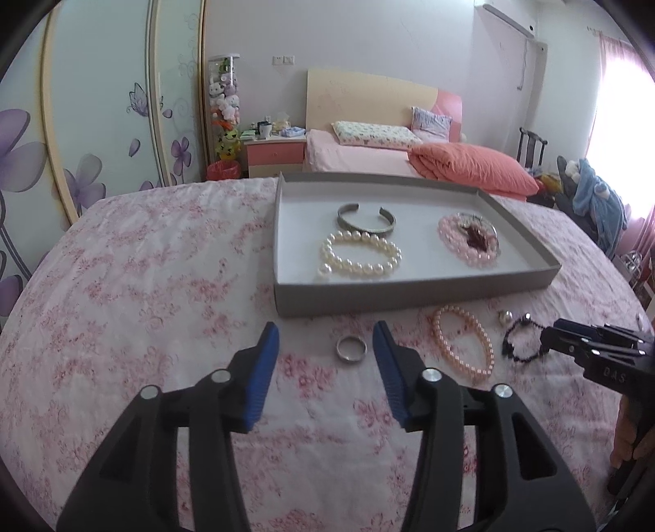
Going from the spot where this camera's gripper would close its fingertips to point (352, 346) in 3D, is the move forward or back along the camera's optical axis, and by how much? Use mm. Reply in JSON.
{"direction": "forward", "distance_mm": 37}

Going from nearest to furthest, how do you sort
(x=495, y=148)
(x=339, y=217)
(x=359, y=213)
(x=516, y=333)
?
(x=516, y=333), (x=339, y=217), (x=359, y=213), (x=495, y=148)

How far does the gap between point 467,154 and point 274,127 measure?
1432mm

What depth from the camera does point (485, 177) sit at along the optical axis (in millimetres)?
1034

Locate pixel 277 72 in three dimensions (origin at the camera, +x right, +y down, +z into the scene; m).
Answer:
(-0.401, -1.586, 1.568)

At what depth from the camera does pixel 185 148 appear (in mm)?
1443

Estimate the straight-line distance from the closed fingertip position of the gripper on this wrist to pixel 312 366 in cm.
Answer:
3.9

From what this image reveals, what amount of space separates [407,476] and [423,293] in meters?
0.13

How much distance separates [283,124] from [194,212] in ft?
6.04

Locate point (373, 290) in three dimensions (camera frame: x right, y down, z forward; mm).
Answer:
(33, 16, 172)

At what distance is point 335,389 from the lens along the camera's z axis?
0.14 m

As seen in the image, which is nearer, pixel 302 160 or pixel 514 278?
pixel 514 278

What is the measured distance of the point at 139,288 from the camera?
0.619ft

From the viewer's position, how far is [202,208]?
0.983 ft

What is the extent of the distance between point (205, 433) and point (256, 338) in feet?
0.39

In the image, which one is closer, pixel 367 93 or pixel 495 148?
pixel 367 93

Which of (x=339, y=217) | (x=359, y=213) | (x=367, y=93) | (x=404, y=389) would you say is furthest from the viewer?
(x=367, y=93)

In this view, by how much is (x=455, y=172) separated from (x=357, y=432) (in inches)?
47.77

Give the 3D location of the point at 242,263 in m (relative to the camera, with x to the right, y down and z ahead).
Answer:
(-0.077, -0.003, 0.225)

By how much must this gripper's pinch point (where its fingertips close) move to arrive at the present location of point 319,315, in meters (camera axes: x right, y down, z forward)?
(-0.005, 0.001, 0.053)

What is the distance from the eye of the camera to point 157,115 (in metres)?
0.95

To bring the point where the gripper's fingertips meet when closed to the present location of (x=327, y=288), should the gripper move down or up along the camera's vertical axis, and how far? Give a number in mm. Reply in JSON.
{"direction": "up", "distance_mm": 21}

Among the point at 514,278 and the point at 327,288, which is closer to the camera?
the point at 327,288

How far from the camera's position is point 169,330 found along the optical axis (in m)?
0.16

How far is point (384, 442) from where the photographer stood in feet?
0.38

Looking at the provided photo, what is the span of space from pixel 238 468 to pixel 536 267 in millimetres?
373

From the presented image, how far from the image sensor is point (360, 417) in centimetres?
13.0
